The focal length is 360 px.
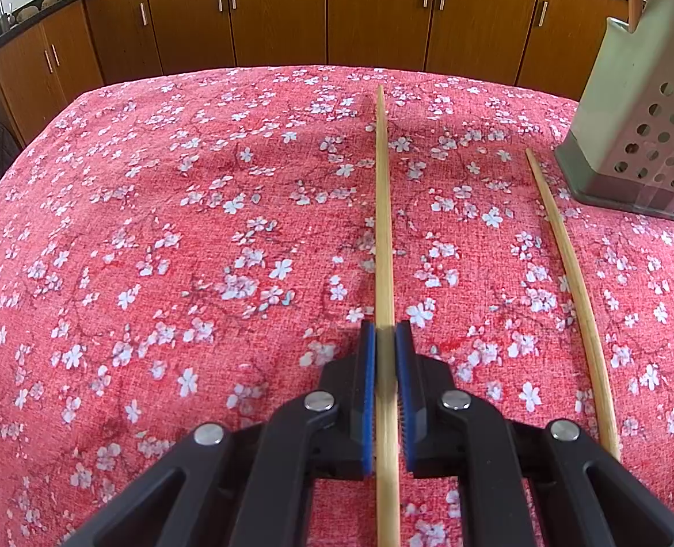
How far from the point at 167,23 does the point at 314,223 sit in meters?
1.473

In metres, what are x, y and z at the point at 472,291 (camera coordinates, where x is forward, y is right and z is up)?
(0.137, 0.055, -0.008)

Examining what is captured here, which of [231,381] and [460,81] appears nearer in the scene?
[231,381]

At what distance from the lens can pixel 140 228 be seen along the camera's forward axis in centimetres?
16.1

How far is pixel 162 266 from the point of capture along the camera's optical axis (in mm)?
148

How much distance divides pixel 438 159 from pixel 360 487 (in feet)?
0.547

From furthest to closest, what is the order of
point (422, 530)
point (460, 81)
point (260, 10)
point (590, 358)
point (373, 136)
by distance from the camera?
point (260, 10) → point (460, 81) → point (373, 136) → point (590, 358) → point (422, 530)

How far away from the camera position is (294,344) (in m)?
0.126

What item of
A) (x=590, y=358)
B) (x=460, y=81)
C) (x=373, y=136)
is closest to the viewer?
(x=590, y=358)

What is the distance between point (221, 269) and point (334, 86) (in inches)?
6.73

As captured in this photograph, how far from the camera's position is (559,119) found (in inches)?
8.49

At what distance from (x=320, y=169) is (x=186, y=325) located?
10.4cm

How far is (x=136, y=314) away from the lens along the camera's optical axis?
0.134 m

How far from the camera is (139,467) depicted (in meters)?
0.098

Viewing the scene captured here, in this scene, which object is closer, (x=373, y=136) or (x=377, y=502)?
(x=377, y=502)

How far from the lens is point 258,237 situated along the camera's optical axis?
15.5 centimetres

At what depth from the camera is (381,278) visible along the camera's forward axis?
0.451 feet

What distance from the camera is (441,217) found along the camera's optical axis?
16.0cm

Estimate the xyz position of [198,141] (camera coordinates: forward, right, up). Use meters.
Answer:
(0.199, -0.089, 0.080)

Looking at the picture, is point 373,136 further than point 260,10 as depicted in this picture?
No

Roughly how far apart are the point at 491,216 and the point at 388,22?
3.935ft

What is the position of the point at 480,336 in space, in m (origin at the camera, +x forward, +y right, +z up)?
(0.125, 0.054, -0.025)

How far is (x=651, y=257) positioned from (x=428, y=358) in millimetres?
158
